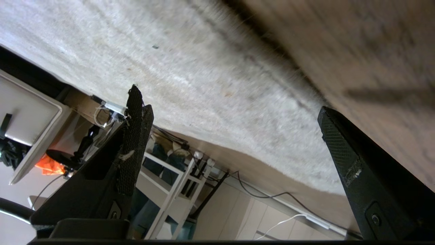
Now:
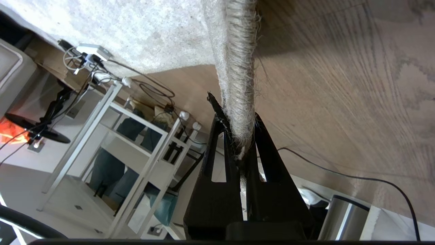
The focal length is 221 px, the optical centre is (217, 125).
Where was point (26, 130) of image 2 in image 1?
[62, 165]
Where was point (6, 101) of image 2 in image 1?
[47, 143]
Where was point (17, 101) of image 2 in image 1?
[55, 139]
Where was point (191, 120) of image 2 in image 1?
[205, 157]
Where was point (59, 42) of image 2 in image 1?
[91, 96]
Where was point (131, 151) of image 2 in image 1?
[152, 187]
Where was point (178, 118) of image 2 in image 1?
[193, 158]
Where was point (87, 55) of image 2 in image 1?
[113, 112]
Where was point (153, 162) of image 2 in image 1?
[171, 199]
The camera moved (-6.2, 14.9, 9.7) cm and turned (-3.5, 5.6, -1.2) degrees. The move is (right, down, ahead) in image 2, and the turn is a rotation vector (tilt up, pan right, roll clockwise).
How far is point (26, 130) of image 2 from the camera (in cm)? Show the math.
In image 1: (62, 165)
Lens distortion: small
Without the rotation = (62, 165) rotated by (3.5, -5.6, 1.2) degrees = (28, 150)
Parallax in y = 150 - 130 = 20 px
Pixels from centre = 150 - 125 = 25 px
Depth = (focal length * move down - pixels from centre * move ahead) / parallax = (221 * 14.9 - 25 * 9.7) / 20 = (3292.9 - 242.5) / 20 = 3050.4 / 20 = 152.5 cm
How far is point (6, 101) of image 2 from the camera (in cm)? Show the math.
In image 1: (47, 143)
Lens distortion: small
Without the rotation = (47, 143) rotated by (3.5, -5.6, 1.2) degrees = (10, 126)
Parallax in y = 126 - 101 = 25 px
Pixels from centre = 126 - 125 = 1 px
Depth = (focal length * move down - pixels from centre * move ahead) / parallax = (221 * 14.9 - 1 * 9.7) / 25 = (3292.9 - 9.7) / 25 = 3283.2 / 25 = 131.3 cm
